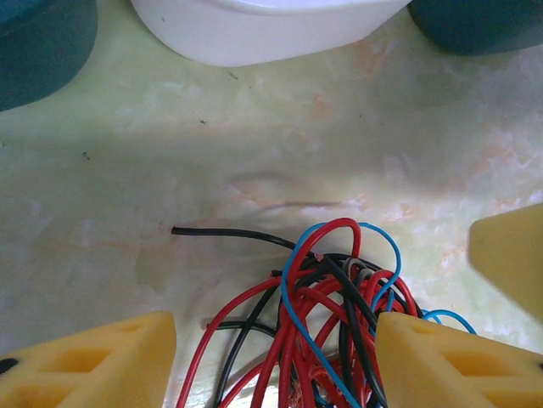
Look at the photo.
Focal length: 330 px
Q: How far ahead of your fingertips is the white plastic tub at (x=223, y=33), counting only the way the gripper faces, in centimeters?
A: 7.1
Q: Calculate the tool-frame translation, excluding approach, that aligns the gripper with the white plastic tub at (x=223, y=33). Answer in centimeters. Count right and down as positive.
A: -2.1, -6.7
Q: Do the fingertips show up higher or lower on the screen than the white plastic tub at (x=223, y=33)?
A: lower
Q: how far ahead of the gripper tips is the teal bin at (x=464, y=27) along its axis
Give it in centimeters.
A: 15.3
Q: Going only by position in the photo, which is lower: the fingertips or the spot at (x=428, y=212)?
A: the fingertips
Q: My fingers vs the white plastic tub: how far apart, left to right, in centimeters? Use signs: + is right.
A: -2.1
